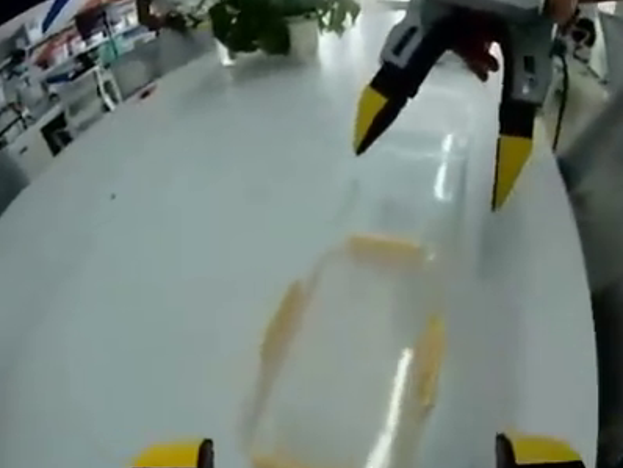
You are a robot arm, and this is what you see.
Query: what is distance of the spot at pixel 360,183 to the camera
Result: Approximately 33.9 centimeters.
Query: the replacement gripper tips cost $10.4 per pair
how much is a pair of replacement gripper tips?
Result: $10.4 per pair
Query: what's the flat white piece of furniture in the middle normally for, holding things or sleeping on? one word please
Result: holding
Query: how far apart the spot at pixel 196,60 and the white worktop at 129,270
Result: Estimated: 116.8 centimeters.
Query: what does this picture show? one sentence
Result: a robot gripper with yellow-tipped fingers reaches over a white table with a clear plastic item with yellow edges on it.
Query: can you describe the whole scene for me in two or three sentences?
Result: a big white table fills most of the view, with a see-through plastic object with yellowish strips lying on it. a grey and black gripper with yellow tips comes in from the top right, and two more yellow tips show at the bottom edge. behind the table there's a green leafy plant and a cluttered room.
